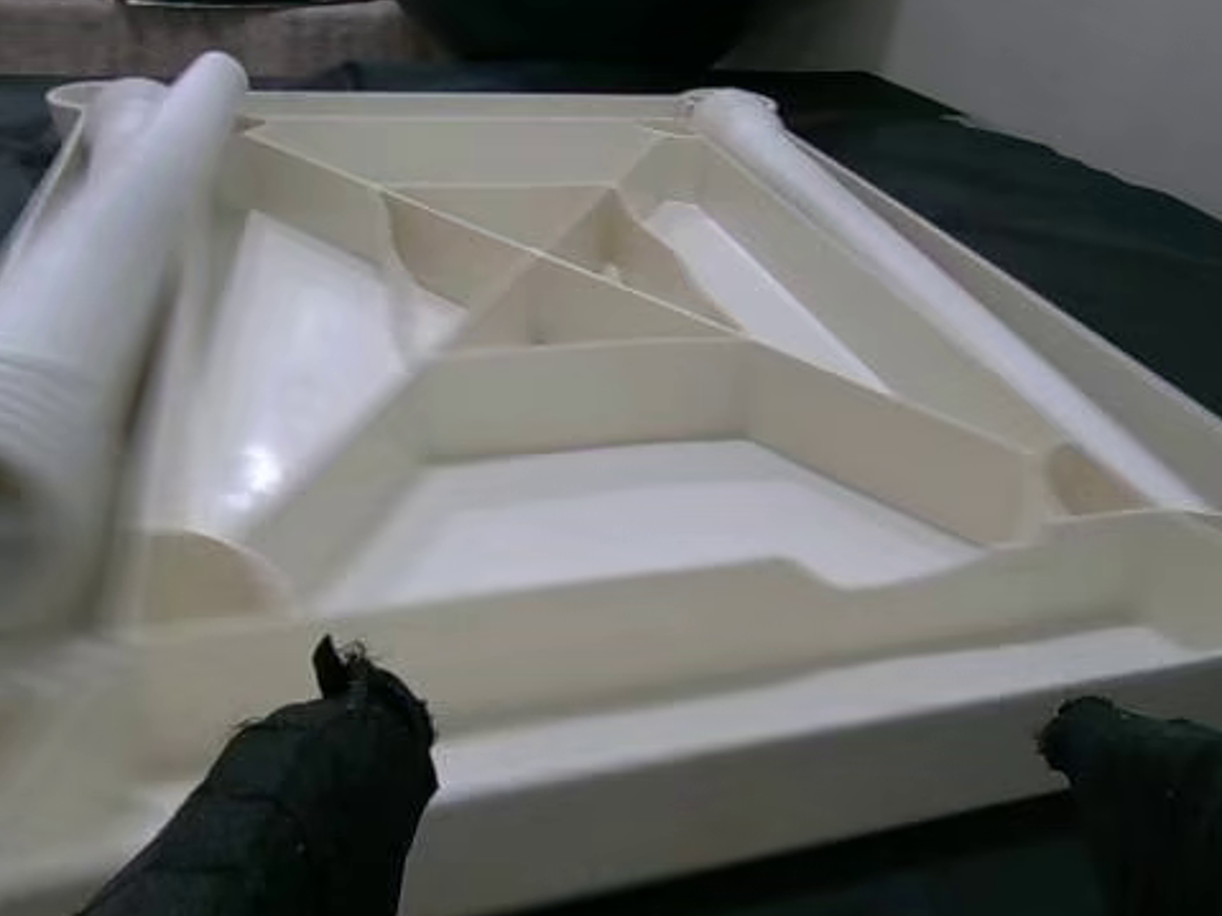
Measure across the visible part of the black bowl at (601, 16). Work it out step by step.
Actual span ≈ 27.5 cm
Edge pixels: (414, 16), (751, 16)
Apparent span = 751 - 414 = 337 px
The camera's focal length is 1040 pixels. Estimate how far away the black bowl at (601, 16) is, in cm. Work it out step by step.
Distance = focal length · actual span / apparent span = 1040 · 27.5 / 337 = 84.9 cm
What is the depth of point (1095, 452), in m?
0.27
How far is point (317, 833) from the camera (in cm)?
7.5
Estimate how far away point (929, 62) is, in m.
0.82
